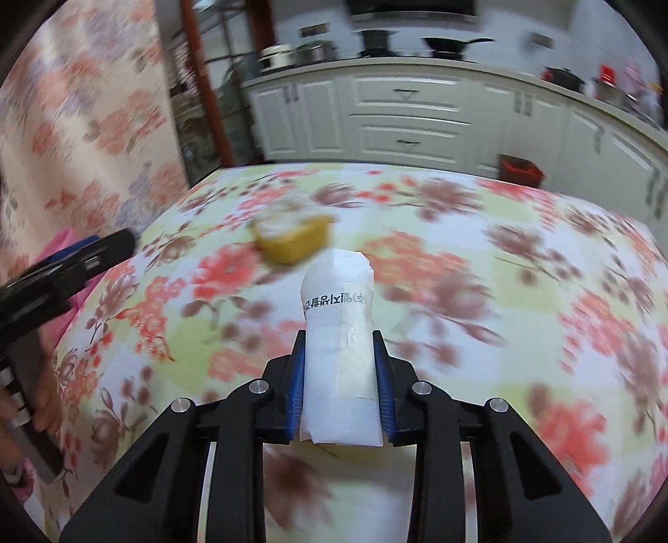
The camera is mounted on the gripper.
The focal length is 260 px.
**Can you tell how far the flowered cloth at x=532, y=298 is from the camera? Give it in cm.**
14.5 centimeters.

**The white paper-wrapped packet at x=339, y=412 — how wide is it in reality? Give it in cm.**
2.7 centimeters.

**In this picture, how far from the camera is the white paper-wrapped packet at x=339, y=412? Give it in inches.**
3.1 inches.

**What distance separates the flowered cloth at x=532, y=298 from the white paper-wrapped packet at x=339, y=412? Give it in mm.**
158 millimeters.

